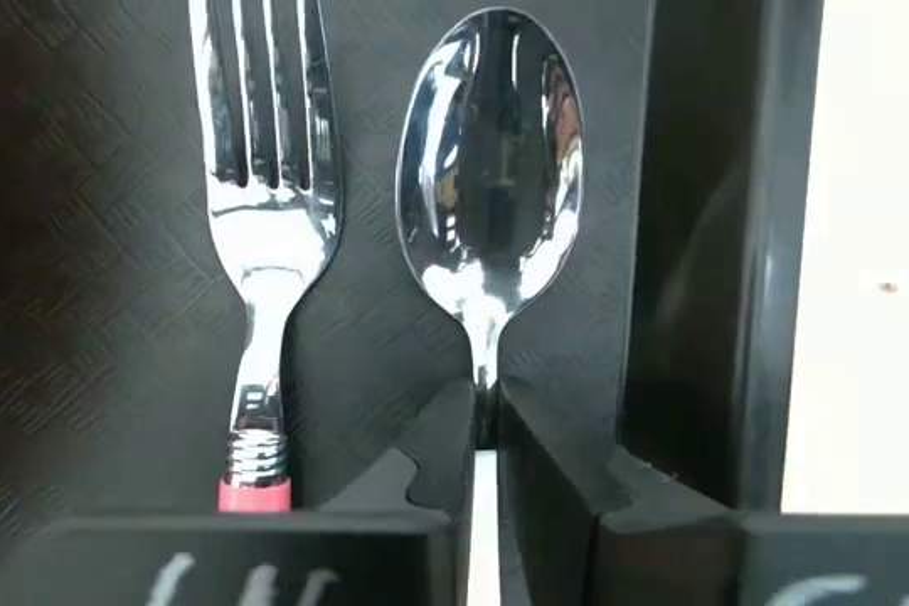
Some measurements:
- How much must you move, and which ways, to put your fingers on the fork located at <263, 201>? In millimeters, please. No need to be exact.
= left 43, then up 38, then forward 9
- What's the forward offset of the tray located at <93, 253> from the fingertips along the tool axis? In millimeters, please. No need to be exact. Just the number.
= 9
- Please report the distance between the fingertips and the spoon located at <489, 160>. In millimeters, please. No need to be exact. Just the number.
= 46
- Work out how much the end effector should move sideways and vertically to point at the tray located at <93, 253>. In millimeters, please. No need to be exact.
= left 78, then up 27
